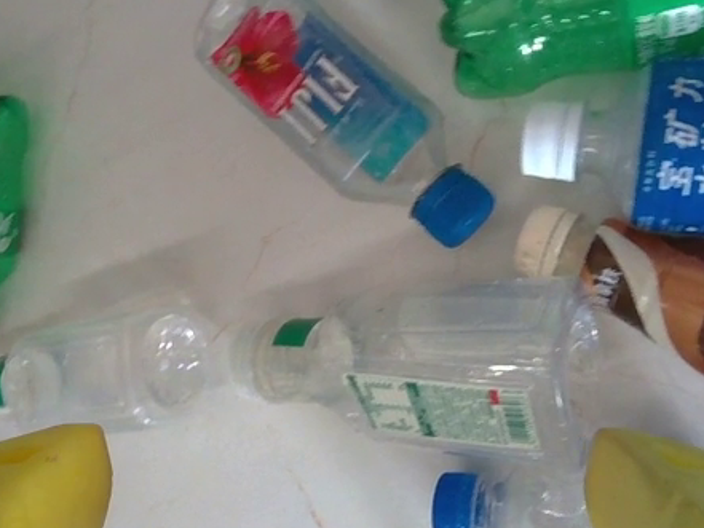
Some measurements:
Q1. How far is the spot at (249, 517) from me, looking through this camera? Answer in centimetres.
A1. roughly 33.8 centimetres

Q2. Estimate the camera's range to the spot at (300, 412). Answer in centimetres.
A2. roughly 32.6 centimetres

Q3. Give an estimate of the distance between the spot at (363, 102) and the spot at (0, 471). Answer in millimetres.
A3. roughly 207 millimetres

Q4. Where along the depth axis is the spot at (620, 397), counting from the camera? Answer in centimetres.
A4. roughly 27.0 centimetres

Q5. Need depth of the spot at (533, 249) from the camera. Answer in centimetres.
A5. roughly 25.5 centimetres

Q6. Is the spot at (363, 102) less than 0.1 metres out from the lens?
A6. no

